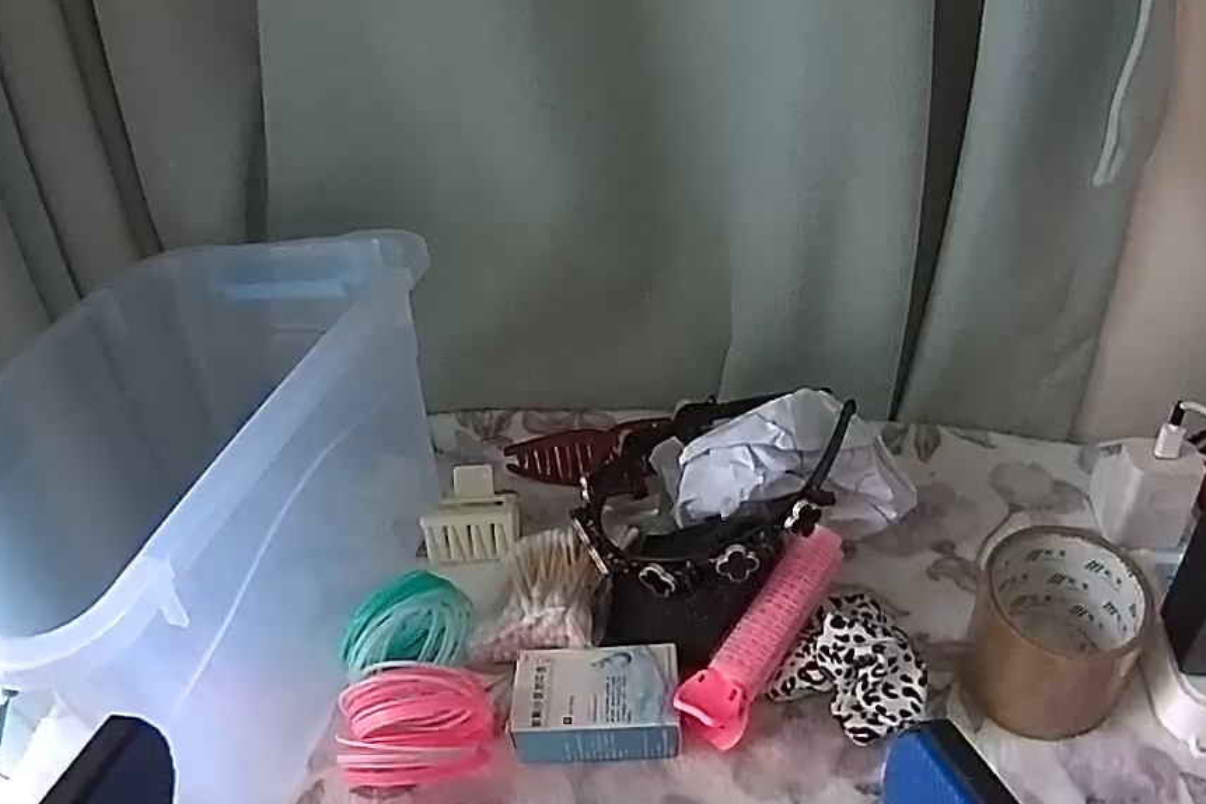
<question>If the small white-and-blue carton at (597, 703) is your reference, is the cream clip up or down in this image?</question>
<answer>Up</answer>
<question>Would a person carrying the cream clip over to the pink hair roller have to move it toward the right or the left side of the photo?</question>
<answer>Right</answer>
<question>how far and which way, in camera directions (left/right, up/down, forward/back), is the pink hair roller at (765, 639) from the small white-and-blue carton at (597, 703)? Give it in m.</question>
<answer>0.068 m right, 0.025 m up, 0.002 m back</answer>
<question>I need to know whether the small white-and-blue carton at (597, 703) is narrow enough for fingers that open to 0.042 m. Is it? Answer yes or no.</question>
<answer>No</answer>
